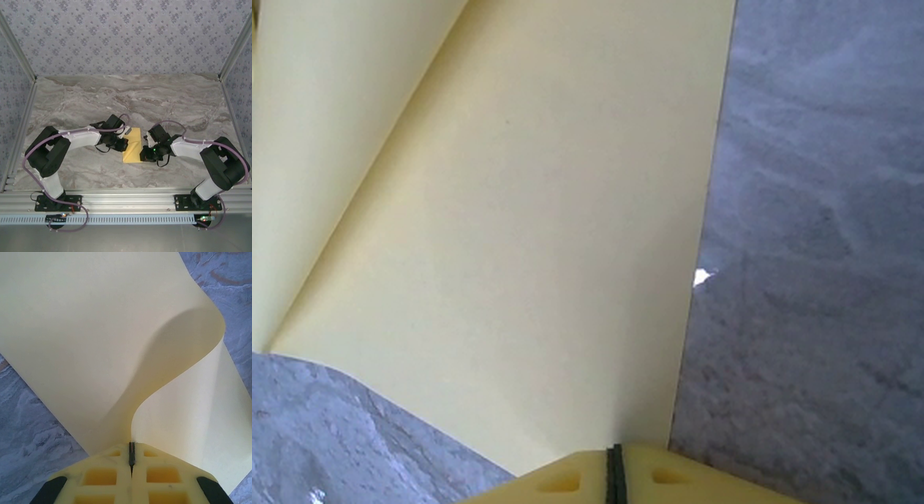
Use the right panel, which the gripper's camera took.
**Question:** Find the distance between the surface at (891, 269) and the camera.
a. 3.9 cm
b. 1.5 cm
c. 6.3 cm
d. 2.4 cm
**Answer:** c

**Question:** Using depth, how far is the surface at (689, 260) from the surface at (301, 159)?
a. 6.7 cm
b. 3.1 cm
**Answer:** a

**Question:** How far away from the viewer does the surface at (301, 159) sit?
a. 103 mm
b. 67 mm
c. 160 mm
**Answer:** a

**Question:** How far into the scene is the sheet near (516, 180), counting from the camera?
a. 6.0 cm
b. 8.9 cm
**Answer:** b

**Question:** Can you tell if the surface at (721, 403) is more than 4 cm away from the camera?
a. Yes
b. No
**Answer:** a

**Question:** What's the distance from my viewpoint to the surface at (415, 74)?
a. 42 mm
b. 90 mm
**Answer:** b

